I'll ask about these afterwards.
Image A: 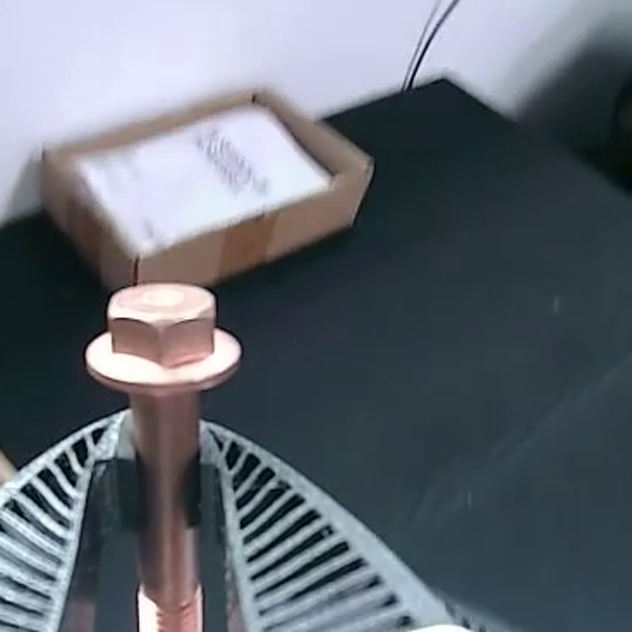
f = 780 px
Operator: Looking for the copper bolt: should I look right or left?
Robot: Left
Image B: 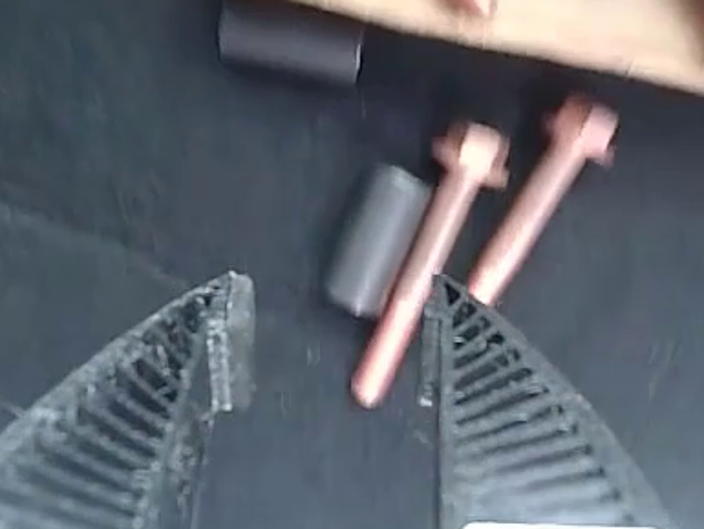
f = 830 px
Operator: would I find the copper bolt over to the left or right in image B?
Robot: Right
